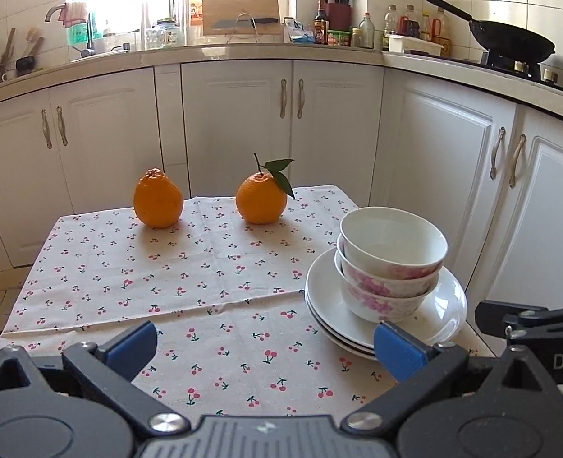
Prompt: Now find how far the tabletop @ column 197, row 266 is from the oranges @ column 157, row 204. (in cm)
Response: About 12.7cm apart.

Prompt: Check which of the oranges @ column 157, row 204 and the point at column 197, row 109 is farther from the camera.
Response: The farther one is the point at column 197, row 109.

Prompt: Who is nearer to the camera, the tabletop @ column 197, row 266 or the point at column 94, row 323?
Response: Pretty sure it's the point at column 94, row 323.

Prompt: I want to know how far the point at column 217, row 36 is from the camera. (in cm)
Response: It's about 130.2cm away.

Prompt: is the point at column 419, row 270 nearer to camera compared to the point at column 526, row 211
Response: Yes.

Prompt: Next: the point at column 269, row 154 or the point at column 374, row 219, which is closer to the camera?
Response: That would be the point at column 374, row 219.

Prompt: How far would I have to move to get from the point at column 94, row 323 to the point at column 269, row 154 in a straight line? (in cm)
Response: Close to 98.3cm.

